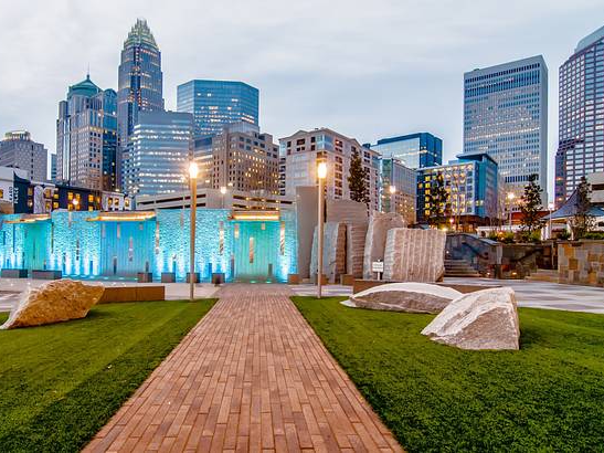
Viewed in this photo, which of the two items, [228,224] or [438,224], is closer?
[228,224]

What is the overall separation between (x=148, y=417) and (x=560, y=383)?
539cm

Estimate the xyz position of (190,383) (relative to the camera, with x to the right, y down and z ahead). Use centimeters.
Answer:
(-160, 224, 544)

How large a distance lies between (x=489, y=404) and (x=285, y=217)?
812 inches

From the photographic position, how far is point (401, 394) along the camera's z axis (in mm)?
5052

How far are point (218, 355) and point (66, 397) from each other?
2780 millimetres

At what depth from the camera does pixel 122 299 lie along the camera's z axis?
46.6ft

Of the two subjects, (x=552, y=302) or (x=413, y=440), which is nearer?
(x=413, y=440)

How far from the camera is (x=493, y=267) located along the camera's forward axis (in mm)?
27615

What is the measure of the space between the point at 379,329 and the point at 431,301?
326cm

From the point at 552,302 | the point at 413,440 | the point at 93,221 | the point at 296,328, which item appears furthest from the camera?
the point at 93,221

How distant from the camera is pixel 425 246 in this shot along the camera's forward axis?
19735 millimetres

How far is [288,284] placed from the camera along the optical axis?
22.6 metres

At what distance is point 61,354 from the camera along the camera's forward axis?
6654 millimetres

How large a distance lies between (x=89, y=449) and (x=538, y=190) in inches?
2175

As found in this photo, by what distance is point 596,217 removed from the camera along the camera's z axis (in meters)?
50.4

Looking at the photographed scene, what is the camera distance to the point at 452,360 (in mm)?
6725

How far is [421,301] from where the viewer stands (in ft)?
38.8

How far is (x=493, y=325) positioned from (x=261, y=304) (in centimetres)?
784

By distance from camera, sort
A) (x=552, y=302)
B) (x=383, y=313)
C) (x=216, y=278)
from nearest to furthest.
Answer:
(x=383, y=313)
(x=552, y=302)
(x=216, y=278)

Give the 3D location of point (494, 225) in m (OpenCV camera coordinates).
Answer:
(36.80, -0.05, 79.94)

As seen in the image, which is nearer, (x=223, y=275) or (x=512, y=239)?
(x=223, y=275)

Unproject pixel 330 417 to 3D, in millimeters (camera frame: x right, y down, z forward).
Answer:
(311, 2162, 4493)
